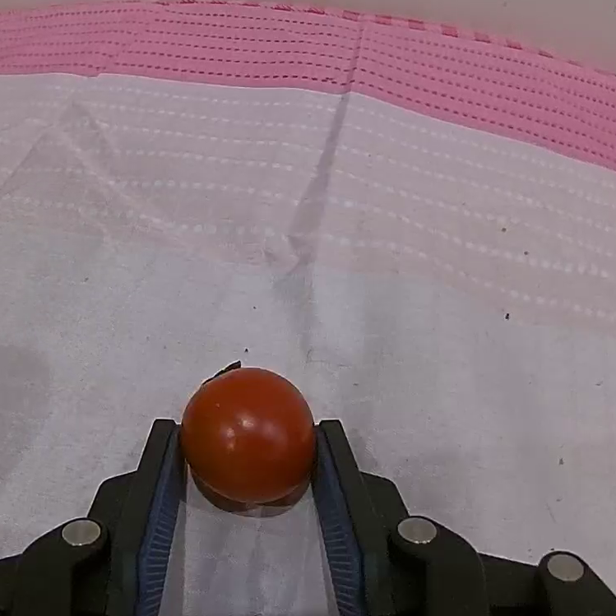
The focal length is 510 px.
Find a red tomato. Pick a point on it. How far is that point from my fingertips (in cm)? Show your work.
Where the fingertips would meet: pixel (248, 445), depth ≈ 12.9 cm
Red tomato: pixel (248, 428), depth ≈ 10.2 cm
Ahead = object depth − fingertip depth = 10.2 − 12.9 = -2.7 cm
Right of the fingertips ≈ 0.0 cm
Down from the fingertips ≈ -1.1 cm
Distance = √(ahead² + right² + down²) = √((-2.7)² + 0.0² + (-1.1)²) = 2.9 cm
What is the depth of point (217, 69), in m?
0.271
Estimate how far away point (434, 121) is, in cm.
23.5
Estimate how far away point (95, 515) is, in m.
0.085
